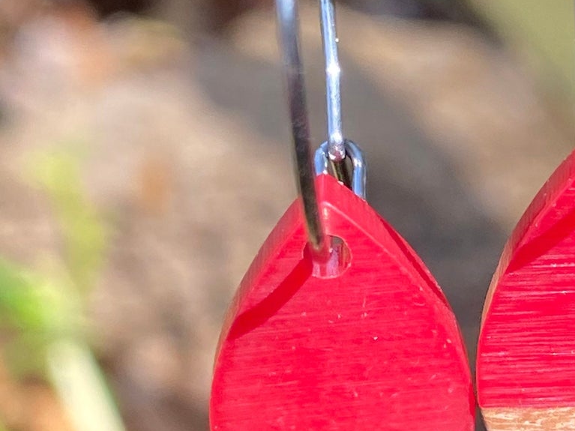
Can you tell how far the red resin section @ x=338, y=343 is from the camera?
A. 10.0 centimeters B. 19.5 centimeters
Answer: A
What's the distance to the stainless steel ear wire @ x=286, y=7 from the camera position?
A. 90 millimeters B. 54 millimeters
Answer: A
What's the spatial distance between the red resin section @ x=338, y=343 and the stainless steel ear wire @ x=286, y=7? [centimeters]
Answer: 2.0 centimeters
